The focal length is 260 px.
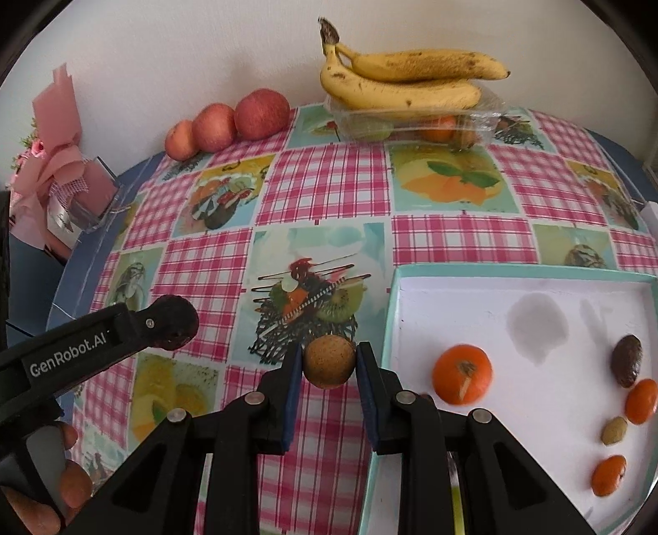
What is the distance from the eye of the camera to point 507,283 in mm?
148

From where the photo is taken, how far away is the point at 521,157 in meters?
0.21

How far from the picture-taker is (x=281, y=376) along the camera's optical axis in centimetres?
8.4

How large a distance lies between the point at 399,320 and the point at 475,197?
5.10 inches

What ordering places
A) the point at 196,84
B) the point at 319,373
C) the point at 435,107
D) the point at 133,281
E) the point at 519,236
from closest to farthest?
1. the point at 319,373
2. the point at 519,236
3. the point at 435,107
4. the point at 133,281
5. the point at 196,84

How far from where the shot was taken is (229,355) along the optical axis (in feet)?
0.59

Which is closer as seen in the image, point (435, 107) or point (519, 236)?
point (519, 236)

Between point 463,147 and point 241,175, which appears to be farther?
point 241,175

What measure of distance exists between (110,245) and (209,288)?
0.927ft

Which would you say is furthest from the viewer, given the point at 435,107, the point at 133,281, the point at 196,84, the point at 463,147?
the point at 196,84

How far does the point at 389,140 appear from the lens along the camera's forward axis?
0.25 meters

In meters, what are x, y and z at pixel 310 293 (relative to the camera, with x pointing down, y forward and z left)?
(0.019, 0.191, 0.014)

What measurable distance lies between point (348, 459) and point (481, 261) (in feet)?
0.55

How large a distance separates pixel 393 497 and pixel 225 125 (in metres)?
0.44

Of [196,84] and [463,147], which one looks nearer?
[463,147]

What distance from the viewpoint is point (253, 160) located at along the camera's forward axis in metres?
0.29

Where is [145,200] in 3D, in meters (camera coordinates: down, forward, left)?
(-0.116, 0.332, 0.299)

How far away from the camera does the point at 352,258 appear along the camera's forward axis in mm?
196

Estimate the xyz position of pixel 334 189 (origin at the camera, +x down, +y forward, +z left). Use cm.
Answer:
(-7.3, 23.0, -0.5)

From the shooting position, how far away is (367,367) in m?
0.09

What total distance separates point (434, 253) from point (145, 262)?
316 millimetres

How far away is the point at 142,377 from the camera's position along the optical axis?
0.613 ft

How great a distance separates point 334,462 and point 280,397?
10.1 centimetres
